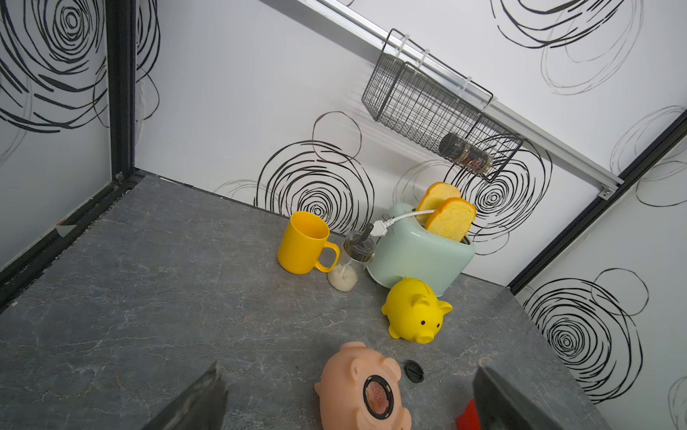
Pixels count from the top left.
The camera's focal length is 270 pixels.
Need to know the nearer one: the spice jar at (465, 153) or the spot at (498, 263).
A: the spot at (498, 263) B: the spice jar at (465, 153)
B: the spice jar at (465, 153)
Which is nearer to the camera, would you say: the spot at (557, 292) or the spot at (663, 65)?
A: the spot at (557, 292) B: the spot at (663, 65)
B: the spot at (663, 65)
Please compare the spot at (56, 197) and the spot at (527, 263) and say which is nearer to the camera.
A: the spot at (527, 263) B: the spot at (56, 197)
B: the spot at (56, 197)
